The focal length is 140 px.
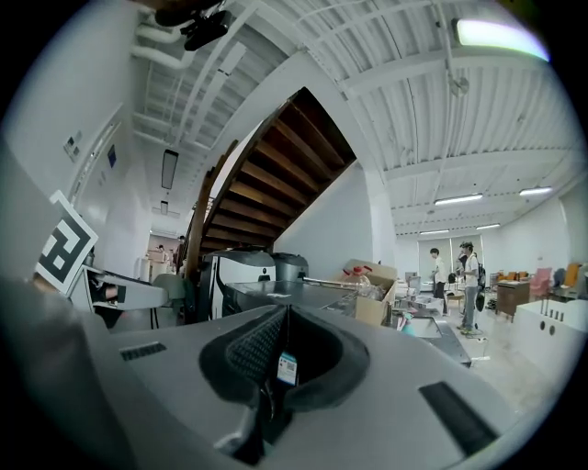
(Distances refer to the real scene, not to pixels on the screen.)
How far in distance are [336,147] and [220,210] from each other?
1753 millimetres

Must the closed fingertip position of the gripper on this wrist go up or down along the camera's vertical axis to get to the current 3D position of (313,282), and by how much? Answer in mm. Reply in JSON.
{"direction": "down", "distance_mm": 314}

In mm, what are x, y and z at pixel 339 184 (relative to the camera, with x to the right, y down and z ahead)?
(729, -791, 1908)

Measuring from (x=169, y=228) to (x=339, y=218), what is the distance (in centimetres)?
583.7

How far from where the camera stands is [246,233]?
228.3cm

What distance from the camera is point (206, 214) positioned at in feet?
6.502

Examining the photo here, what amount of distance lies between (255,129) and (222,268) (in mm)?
1482

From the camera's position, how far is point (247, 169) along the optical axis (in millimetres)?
1357

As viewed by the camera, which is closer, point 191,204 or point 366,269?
point 366,269

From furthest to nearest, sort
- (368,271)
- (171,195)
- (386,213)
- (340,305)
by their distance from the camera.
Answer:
(171,195), (386,213), (368,271), (340,305)

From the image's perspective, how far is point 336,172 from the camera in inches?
72.91

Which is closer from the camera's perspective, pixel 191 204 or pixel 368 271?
pixel 368 271

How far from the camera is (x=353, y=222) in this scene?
172.8cm

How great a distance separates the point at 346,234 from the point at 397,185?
6.120ft

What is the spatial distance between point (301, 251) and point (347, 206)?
3.150 ft

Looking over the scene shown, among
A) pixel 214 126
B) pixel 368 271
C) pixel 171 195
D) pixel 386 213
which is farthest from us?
pixel 171 195

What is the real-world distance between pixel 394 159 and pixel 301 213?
1765 millimetres

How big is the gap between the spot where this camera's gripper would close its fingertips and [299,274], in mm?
1596

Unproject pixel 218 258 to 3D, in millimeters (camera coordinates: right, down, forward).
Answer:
(-609, 170, 1089)

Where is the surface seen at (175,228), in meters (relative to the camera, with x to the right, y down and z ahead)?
(-4.364, -0.394, 4.407)

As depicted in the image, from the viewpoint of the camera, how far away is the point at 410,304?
1.383m

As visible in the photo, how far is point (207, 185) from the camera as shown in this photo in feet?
6.139

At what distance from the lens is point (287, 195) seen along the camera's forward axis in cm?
192.9

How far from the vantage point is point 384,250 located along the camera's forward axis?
179.1cm

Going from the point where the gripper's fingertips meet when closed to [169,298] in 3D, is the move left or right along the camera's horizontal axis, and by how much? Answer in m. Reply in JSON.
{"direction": "left", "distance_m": 1.229}

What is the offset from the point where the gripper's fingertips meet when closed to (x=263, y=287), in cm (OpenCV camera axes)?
(-14.0, 21.7, 61.6)

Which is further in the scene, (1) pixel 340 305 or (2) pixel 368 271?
(2) pixel 368 271
